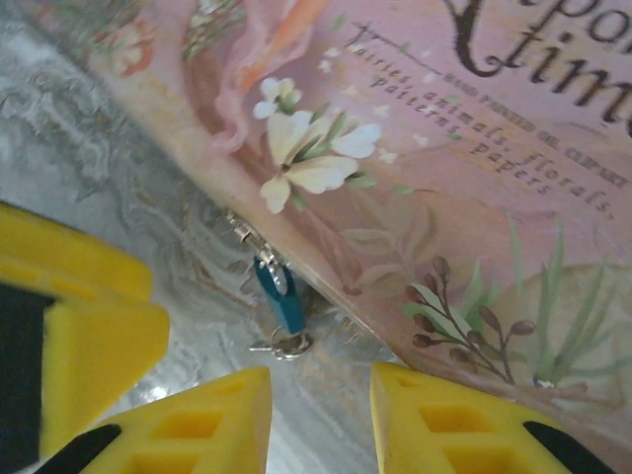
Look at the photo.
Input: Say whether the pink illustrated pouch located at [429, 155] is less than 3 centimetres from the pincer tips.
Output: no
